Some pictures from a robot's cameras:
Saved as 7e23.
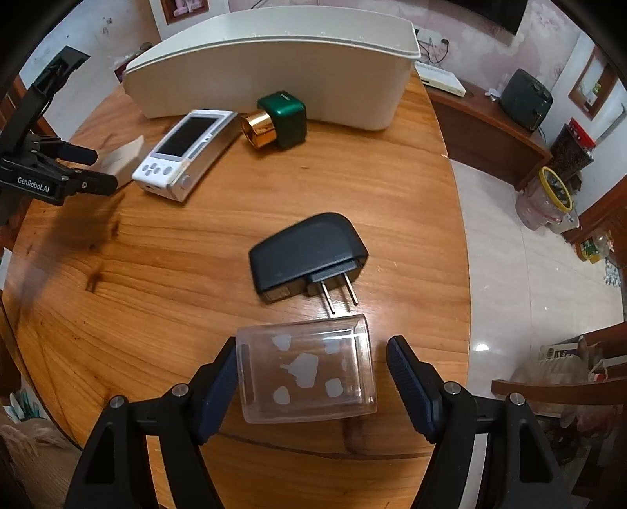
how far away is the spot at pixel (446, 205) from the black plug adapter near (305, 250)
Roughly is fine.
About 11 centimetres
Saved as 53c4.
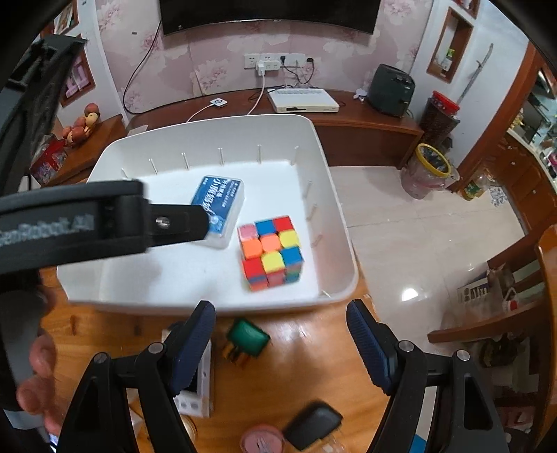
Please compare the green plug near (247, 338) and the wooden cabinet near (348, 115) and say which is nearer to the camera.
The green plug
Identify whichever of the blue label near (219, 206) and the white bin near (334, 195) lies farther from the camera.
The blue label
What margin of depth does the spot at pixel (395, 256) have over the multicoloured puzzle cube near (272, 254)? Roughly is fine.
About 78 centimetres
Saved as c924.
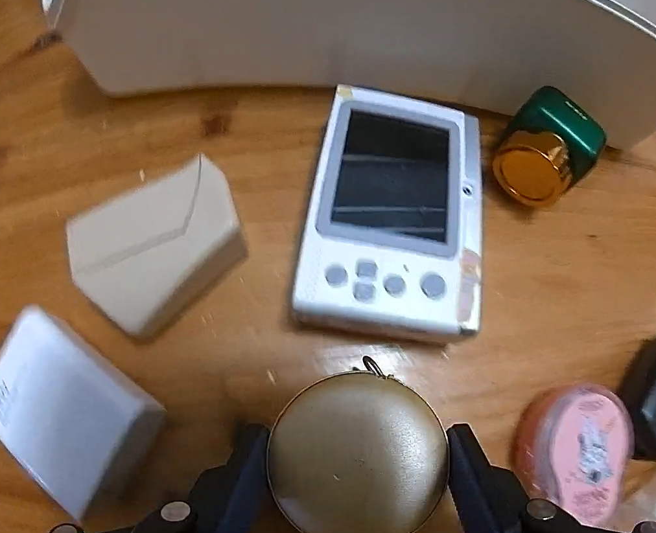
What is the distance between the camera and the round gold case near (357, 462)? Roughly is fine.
About 9 centimetres
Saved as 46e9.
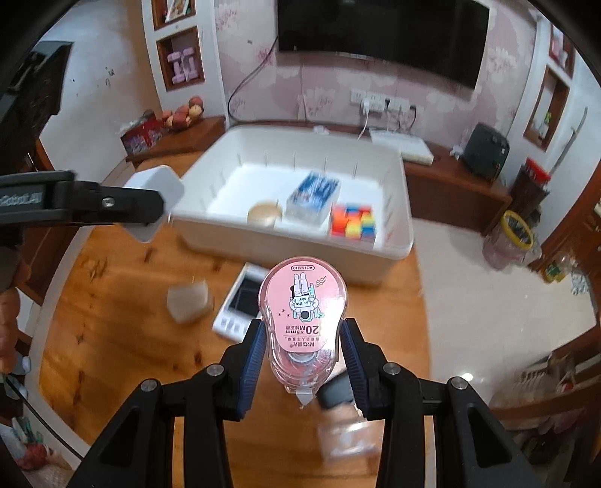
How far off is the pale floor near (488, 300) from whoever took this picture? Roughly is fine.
About 94 centimetres
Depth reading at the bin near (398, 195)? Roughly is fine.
About 29 centimetres
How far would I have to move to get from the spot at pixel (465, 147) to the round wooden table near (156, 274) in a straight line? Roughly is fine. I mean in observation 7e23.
About 127 centimetres
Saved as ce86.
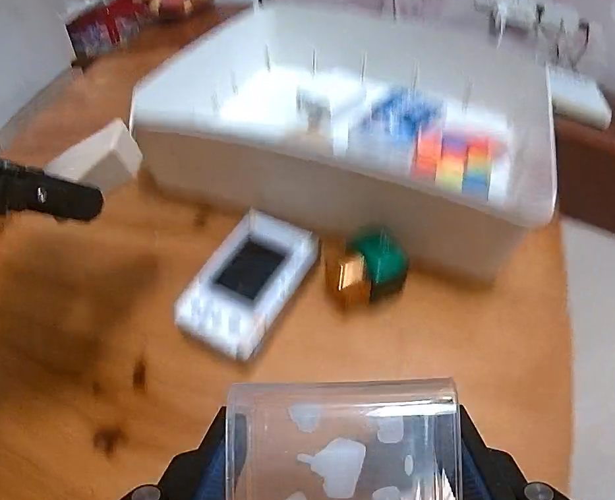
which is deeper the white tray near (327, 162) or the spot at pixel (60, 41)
The spot at pixel (60, 41)
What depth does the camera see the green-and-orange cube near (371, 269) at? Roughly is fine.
About 23 centimetres
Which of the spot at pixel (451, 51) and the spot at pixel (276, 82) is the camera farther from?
The spot at pixel (276, 82)
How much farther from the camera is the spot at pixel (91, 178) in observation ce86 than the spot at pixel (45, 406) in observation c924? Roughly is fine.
8 centimetres
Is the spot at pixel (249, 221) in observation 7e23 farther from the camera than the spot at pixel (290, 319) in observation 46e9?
Yes
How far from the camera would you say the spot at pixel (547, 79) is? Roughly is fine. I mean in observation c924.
About 15 centimetres
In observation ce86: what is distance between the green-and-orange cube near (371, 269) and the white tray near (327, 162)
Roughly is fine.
About 7 centimetres
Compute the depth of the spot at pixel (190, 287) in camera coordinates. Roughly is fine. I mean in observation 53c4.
About 22 centimetres
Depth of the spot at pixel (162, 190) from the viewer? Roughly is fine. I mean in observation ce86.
About 33 centimetres
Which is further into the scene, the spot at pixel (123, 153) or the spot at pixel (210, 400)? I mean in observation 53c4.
The spot at pixel (123, 153)
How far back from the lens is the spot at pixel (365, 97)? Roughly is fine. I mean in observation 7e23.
About 14 centimetres
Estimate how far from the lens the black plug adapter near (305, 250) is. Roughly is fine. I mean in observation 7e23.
About 11 centimetres
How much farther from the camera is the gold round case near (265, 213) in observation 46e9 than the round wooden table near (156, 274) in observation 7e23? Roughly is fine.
20 centimetres
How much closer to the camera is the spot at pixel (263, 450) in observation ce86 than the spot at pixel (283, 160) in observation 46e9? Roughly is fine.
31 centimetres
